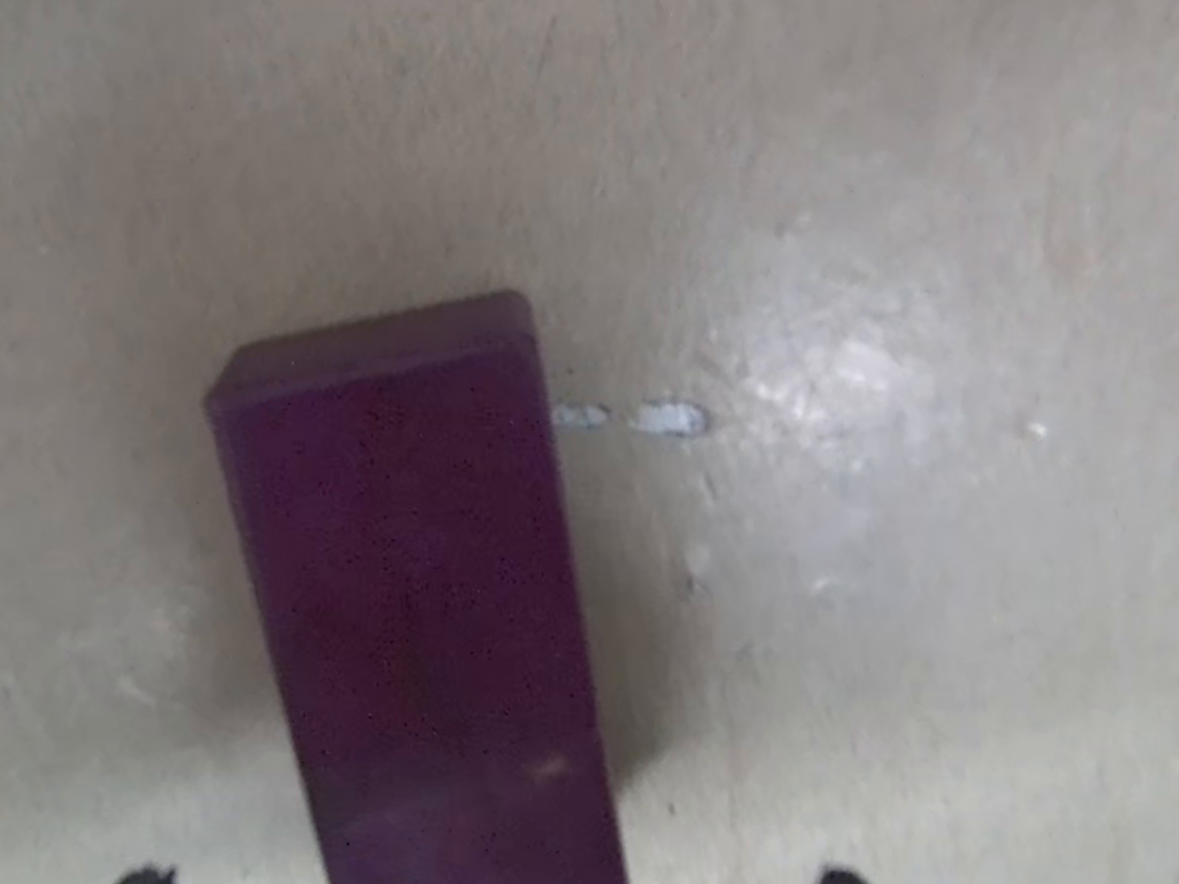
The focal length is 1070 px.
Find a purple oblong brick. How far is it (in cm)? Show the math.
Pixel: (382, 425)
Edge pixels: (273, 668), (579, 606)
Size in pixels = √((579 − 273)² + (668 − 606)²) = 312 px
Actual size ≈ 2.8 cm
Distance from the camera = focal length × actual size / size in pixels = 1070 × 2.8 / 312 = 9.6 cm
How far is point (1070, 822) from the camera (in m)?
0.120
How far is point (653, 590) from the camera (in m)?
0.111
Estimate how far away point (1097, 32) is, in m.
0.097
